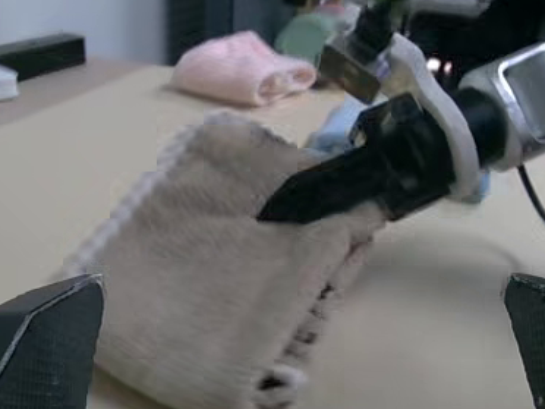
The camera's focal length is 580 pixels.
Q1. Which has the larger depth value, the spot at (x=245, y=340) or the spot at (x=314, y=173)?
A) the spot at (x=245, y=340) B) the spot at (x=314, y=173)
A1. B

Q2. Of the spot at (x=235, y=54) and the towel seen at (x=220, y=286), which sits deeper in the scene?
A) the spot at (x=235, y=54) B) the towel seen at (x=220, y=286)
A2. A

Q3. Looking at this photo, what's the depth of the spot at (x=299, y=346)?
A) 269mm B) 2821mm C) 588mm D) 1288mm
A3. A

